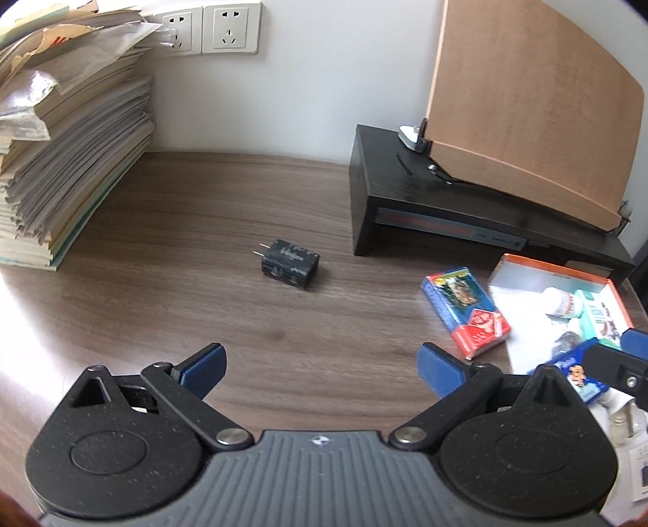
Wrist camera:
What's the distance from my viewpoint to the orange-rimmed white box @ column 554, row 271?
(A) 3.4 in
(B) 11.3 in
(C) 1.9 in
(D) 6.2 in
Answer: B
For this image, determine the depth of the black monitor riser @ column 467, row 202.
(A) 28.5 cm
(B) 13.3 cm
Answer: A
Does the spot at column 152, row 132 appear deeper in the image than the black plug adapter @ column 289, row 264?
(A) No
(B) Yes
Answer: B
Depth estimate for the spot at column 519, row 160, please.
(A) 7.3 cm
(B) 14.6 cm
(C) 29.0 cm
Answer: C
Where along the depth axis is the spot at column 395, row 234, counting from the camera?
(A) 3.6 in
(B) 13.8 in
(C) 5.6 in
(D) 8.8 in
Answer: B
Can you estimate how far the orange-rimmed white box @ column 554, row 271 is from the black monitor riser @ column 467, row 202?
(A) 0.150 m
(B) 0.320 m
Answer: A
